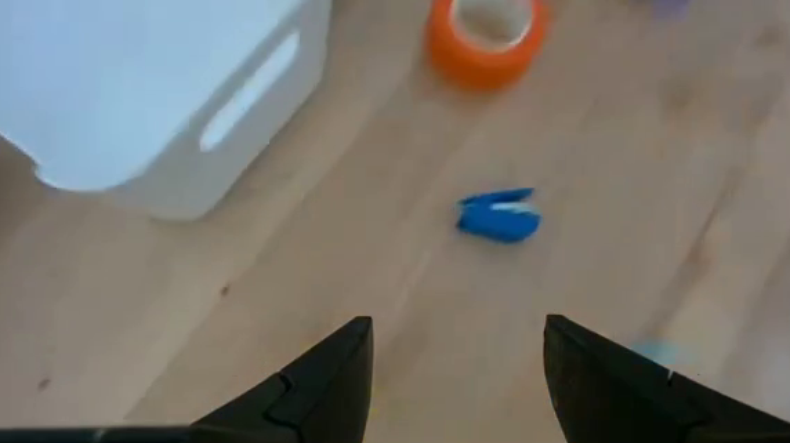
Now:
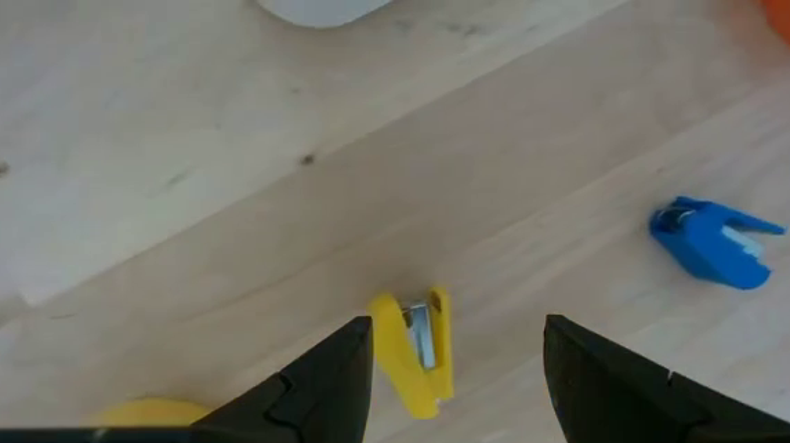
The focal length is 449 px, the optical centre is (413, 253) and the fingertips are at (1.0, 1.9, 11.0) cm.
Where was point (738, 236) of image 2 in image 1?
[507, 205]
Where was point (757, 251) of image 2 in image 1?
[524, 208]
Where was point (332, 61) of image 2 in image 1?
[216, 229]
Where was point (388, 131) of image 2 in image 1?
[267, 251]
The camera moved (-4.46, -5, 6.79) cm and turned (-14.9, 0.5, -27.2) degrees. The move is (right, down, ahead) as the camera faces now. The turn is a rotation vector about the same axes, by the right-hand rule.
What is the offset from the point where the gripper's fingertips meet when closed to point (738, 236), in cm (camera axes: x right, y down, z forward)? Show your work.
In image 1: (507, 205)
Lens distortion: small
Corrected for the turn = (507, 205) rotated by (14.9, -0.5, 27.2) degrees = (548, 137)
Parallax in x = 548 − 738 = -190 px
Pixels from centre = 548 − 413 = 135 px
Depth = (focal length × move right − pixels from centre × move ahead) / parallax = (449 × (-4.46) − 135 × 6.79) / (-190) = (-2002.54 − 916.65) / (-190) = -2919.19 / (-190) = 15.4 cm
Right of the camera ≈ 11.3 cm
Down from the camera ≈ -0.6 cm
Offset = (right, down, depth) − fingertips = (11.3, -0.6, 15.4) − (1.0, 1.9, 11.0) = (10.3, -2.5, 4.4) cm
Would the fingertips close on that exact spot? no
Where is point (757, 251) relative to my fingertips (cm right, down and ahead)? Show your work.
In image 1: (524, 208)
Lens distortion: small
Corrected for the turn = (524, 208) rotated by (14.9, -0.5, 27.2) degrees = (562, 148)
Parallax in x = 562 − 757 = -195 px
Pixels from centre = 562 − 413 = 149 px
Depth = (focal length × move right − pixels from centre × move ahead) / parallax = (449 × (-4.46) − 149 × 6.79) / (-195) = (-2002.54 − 1011.71) / (-195) = -3014.25 / (-195) = 15.5 cm
Right of the camera ≈ 12.1 cm
Down from the camera ≈ -0.1 cm
Offset = (right, down, depth) − fingertips = (12.1, -0.1, 15.5) − (1.0, 1.9, 11.0) = (11.1, -2.0, 4.5) cm
Would the fingertips close on that exact spot? no
